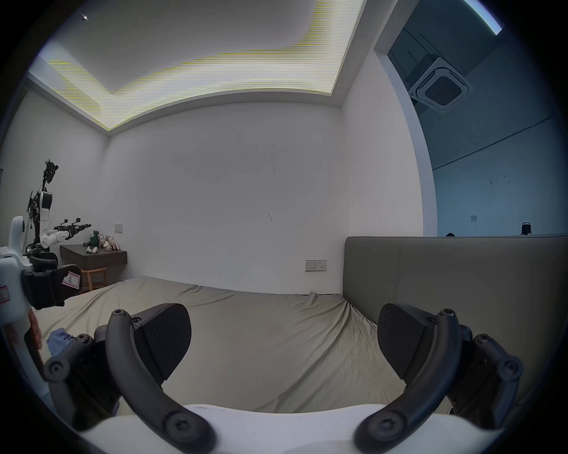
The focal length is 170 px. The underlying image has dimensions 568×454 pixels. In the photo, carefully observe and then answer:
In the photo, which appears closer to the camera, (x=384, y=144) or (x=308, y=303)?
(x=384, y=144)

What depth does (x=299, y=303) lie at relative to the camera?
44.87 inches

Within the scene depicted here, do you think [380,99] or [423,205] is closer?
[423,205]

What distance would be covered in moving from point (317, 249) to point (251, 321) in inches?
30.84

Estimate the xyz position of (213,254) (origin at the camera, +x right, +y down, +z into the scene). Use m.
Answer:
(-0.609, 0.233, 1.357)

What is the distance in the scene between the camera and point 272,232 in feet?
4.513

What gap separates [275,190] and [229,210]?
427 millimetres

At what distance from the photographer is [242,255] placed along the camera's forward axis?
136.2 cm

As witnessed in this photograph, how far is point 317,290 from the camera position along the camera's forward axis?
136.3cm

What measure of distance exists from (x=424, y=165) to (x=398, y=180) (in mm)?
173

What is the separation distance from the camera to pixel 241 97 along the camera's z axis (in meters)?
1.360

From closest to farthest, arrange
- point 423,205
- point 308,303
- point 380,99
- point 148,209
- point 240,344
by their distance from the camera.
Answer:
point 423,205, point 240,344, point 380,99, point 308,303, point 148,209

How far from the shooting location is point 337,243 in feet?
4.526

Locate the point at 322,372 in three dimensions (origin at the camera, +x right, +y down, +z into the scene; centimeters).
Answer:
(13.9, 52.9, 45.4)

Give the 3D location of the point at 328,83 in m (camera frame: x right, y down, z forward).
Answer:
(0.435, -1.414, 1.213)

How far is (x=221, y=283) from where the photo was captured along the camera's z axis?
134.7cm

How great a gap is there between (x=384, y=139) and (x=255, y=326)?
1307mm

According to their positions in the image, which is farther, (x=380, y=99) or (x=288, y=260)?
(x=288, y=260)

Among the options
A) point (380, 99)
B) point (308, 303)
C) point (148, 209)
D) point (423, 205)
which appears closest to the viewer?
point (423, 205)

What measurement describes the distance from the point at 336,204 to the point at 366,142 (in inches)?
22.96

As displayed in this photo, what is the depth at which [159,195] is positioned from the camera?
1369 millimetres

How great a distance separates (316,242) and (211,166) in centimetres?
116.0

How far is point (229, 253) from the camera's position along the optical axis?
53.57 inches
